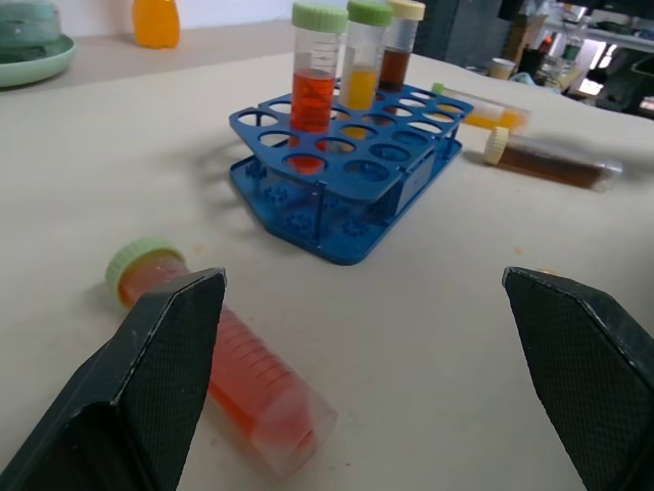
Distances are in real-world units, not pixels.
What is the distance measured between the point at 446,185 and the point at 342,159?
131mm

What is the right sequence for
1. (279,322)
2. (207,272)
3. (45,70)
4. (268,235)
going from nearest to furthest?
1. (207,272)
2. (279,322)
3. (268,235)
4. (45,70)

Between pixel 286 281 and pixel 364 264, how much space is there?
0.050 metres

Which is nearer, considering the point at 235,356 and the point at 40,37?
the point at 235,356

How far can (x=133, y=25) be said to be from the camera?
604 millimetres

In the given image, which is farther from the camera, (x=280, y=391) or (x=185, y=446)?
(x=280, y=391)

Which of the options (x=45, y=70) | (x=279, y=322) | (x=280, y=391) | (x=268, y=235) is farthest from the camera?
(x=45, y=70)

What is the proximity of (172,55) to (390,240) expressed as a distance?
17.82 inches

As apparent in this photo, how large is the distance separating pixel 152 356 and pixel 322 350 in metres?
0.126

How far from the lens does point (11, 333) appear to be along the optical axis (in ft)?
0.547

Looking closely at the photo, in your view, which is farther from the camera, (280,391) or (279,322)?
(279,322)

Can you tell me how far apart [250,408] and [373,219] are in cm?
16.0

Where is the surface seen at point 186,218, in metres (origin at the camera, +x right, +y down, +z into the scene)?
(-0.088, -0.018, 0.252)

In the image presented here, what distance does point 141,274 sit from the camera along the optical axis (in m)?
0.182

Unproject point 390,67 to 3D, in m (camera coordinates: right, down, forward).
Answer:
(0.058, -0.164, 0.366)

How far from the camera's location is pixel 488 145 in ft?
1.268

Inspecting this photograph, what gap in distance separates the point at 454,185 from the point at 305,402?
0.838ft

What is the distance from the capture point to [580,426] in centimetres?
7.1

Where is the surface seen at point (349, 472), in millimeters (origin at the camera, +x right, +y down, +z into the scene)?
(8, 81, 143)

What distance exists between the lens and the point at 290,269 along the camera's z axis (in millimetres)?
229

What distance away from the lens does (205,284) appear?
0.088 meters

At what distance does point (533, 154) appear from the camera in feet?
1.234

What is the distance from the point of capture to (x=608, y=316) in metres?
0.069
